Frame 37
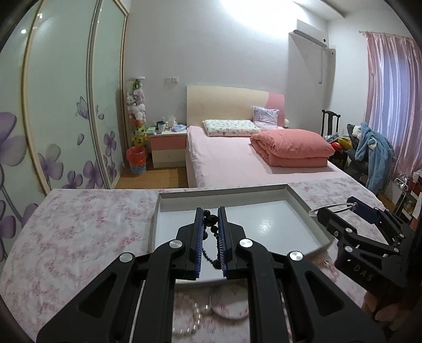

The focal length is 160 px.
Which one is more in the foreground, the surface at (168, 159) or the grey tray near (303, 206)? the grey tray near (303, 206)
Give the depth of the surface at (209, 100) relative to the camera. approximately 2.03 metres
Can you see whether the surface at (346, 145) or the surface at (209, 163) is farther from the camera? the surface at (346, 145)
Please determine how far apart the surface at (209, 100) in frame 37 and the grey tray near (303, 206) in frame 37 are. approximately 2.00 metres
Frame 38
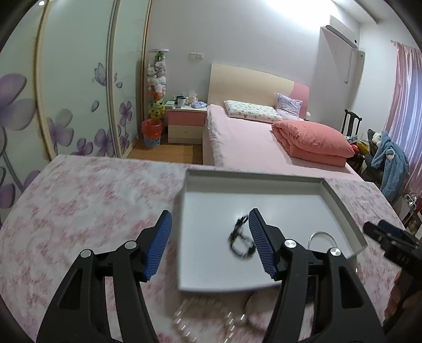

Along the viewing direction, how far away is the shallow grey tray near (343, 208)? approximately 0.26 metres
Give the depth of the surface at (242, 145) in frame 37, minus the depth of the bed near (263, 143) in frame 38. 0.34 metres
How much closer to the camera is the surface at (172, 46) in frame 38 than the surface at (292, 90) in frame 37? 0.62 metres
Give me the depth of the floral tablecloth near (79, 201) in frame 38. approximately 0.23 metres
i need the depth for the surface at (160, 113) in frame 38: approximately 1.87 metres
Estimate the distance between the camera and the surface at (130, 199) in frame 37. approximately 0.37 metres
